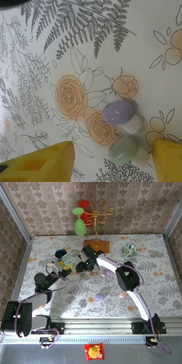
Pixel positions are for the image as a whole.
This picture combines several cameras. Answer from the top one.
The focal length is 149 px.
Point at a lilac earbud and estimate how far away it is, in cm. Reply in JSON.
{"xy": [118, 112], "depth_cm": 9.2}
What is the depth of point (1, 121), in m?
0.221
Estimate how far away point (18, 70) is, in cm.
17.9
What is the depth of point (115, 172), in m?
0.113
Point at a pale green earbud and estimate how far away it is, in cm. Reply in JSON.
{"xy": [123, 149], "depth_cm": 9.5}
